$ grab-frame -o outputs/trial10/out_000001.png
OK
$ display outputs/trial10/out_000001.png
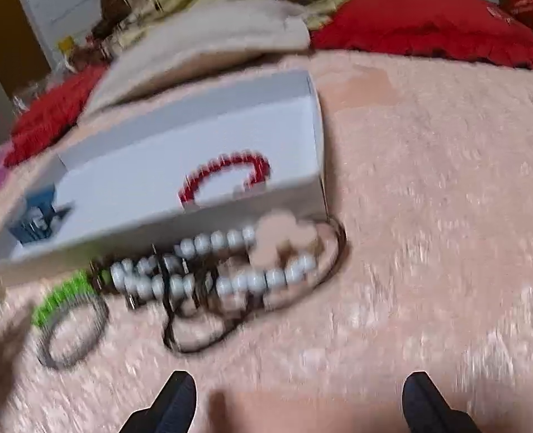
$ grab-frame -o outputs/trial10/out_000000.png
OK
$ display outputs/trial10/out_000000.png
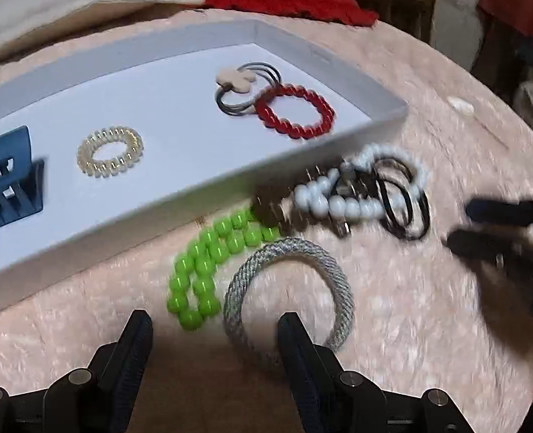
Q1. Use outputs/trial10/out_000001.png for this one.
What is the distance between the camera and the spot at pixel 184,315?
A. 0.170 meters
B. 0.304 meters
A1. A.

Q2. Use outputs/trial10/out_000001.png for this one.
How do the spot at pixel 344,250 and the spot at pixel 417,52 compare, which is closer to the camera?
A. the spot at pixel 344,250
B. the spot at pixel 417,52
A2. A.

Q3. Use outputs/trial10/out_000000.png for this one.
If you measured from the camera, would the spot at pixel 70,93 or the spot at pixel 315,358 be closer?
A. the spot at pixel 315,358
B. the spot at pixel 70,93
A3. A.

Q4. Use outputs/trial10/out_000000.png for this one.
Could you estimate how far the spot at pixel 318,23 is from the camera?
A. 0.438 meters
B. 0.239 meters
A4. A.

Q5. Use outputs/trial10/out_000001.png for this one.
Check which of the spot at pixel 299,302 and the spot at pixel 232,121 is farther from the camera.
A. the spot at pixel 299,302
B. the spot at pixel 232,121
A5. B.

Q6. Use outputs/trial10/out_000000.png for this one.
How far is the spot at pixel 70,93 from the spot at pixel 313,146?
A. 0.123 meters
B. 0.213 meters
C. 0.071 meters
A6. B.

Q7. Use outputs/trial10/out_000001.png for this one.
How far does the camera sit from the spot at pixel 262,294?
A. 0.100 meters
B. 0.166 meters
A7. B.

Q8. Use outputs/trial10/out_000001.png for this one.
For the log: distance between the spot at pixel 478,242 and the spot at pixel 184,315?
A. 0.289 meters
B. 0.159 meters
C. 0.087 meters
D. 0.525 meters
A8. B.

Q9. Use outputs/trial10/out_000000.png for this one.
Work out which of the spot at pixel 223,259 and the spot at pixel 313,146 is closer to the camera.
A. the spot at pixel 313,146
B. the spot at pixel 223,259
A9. B.

